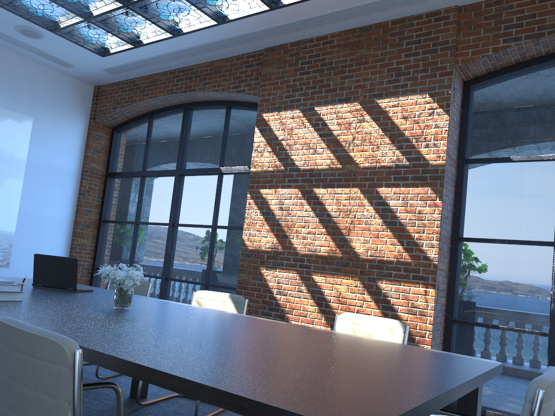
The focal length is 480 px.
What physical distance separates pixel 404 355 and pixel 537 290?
269 centimetres

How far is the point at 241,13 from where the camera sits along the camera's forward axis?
5.45 metres

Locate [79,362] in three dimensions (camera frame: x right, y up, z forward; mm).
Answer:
(-536, -365, 1300)

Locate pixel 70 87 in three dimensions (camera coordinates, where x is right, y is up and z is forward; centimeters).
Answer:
(-345, 232, 798)

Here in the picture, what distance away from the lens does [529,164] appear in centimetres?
467

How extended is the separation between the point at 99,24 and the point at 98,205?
3.29 m

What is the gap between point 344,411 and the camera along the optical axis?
51.5 inches

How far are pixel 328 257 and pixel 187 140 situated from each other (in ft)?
11.3

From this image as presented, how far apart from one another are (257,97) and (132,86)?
2.62m

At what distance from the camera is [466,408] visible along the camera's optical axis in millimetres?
2506

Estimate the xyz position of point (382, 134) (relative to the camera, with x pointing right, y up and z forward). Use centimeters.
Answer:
(111, 99, 509)

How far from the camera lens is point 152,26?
5.99 m

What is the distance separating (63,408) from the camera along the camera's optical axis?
1.32m

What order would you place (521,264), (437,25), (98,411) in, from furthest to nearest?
(437,25) > (521,264) > (98,411)

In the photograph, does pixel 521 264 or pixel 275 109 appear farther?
pixel 275 109

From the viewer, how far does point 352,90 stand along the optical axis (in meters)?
5.37

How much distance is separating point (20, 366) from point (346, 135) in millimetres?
4428

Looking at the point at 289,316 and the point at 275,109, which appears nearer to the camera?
the point at 289,316

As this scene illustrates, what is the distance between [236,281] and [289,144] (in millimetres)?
2041

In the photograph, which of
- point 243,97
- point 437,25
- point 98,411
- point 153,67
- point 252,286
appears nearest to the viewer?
point 98,411

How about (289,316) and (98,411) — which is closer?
(98,411)

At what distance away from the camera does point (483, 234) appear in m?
4.83

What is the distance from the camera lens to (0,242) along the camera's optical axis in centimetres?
718
